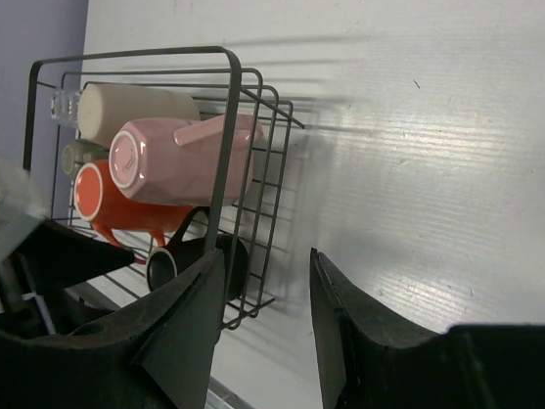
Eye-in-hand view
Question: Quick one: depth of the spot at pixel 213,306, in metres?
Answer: 0.130 metres.

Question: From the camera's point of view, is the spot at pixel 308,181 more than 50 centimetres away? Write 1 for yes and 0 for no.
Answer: 0

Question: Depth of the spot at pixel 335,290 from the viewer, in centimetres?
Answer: 10.0 centimetres.

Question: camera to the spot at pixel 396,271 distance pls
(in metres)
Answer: 0.304 metres.

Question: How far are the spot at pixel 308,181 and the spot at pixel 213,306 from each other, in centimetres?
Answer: 24.5 centimetres.

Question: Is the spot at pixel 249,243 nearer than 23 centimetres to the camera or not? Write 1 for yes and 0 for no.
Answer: 0

